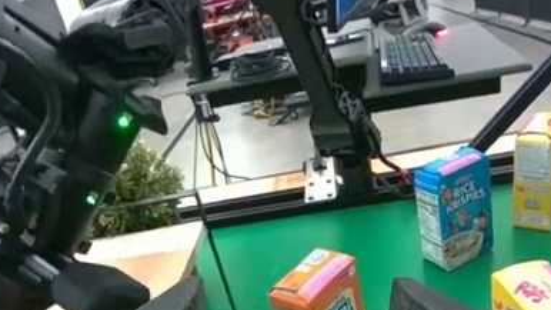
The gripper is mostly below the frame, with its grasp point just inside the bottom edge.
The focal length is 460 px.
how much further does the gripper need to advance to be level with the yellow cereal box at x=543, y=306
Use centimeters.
15.8
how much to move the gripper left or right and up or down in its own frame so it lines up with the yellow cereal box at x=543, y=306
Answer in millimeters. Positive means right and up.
171, -98
